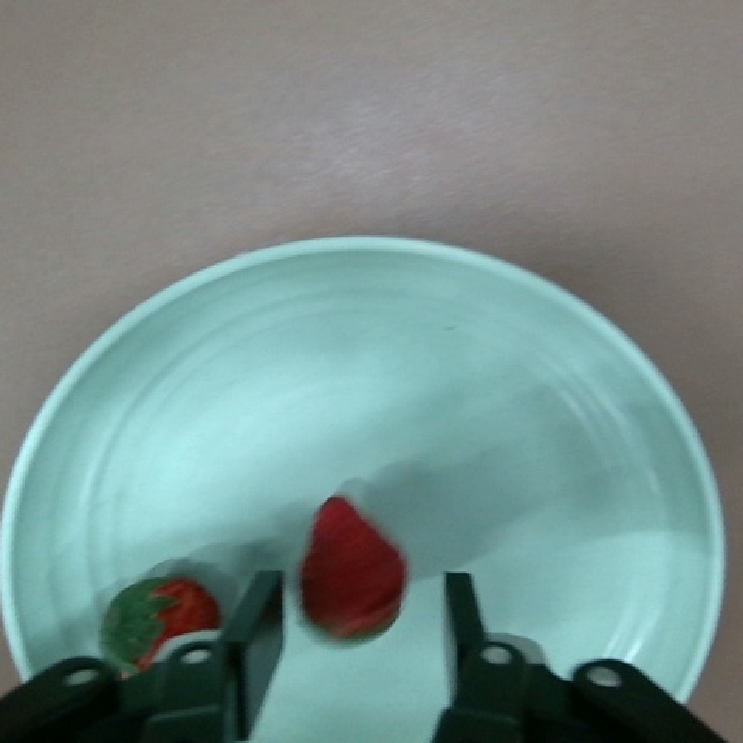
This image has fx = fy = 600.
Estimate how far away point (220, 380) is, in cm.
16.7
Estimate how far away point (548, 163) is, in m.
0.166
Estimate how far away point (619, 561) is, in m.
0.180
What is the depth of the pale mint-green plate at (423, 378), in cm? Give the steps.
Actual span ≈ 18.6 cm
Edges: (8, 489), (714, 489)
Apparent span = 714 − 8 = 706 px
Distance from the camera = focal length × actual span ÷ apparent span = 600 × 18.6 ÷ 706 = 15.8 cm
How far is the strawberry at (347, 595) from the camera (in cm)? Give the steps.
Actual span ≈ 3.0 cm
Edges: (335, 637), (369, 522)
Apparent span = √((369 − 335)² + (637 − 522)²) = 120 px
Distance from the camera = focal length × actual span ÷ apparent span = 600 × 3.0 ÷ 120 = 15.0 cm
